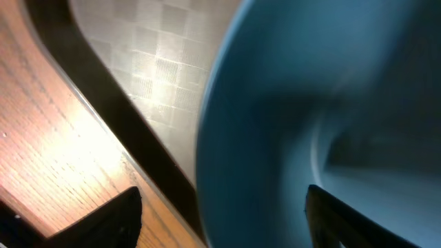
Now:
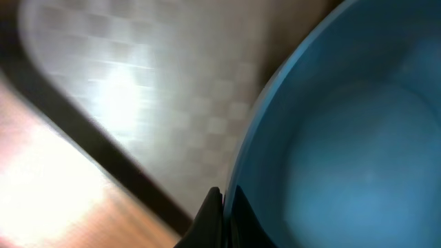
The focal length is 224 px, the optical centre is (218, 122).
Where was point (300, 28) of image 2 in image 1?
[419, 11]
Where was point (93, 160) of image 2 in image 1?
[125, 143]
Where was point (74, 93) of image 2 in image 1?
[114, 64]
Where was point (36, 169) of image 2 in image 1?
[66, 143]
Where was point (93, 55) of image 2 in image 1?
[142, 21]
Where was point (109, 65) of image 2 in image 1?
[158, 36]
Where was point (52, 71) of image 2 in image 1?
[94, 36]
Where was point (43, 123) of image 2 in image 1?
[78, 94]
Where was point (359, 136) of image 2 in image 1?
out of view
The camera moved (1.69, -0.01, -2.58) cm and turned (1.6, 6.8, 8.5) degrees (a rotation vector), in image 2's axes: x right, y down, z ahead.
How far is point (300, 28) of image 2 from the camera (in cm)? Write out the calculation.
Match in image 1: (419, 11)
Lens distortion: small
Without the rotation = (419, 11) rotated by (-1.6, -6.8, -8.5) degrees = (358, 4)
Parallax in x = 358 - 300 = 58 px
Pixels from centre = 358 - 218 = 140 px
Depth = (focal length * move right - pixels from centre * move ahead) / parallax = (224 * 1.69 - 140 * (-2.58)) / 58 = (378.56 - (-361.2)) / 58 = 739.76 / 58 = 12.8 cm
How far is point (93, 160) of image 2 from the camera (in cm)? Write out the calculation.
Match in image 1: (125, 143)
Lens distortion: small
Without the rotation = (125, 143) rotated by (-1.6, -6.8, -8.5) degrees = (97, 167)
Parallax in y = 167 - 160 = 7 px, too small to triangulate
Depth: about 16.2 cm
